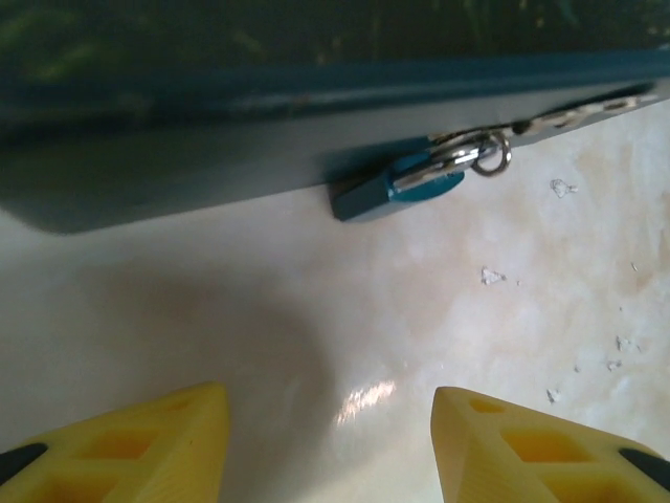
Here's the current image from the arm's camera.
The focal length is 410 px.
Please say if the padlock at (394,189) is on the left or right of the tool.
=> Right, no doubt.
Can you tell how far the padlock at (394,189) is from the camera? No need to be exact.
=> Somewhere near 91 mm.
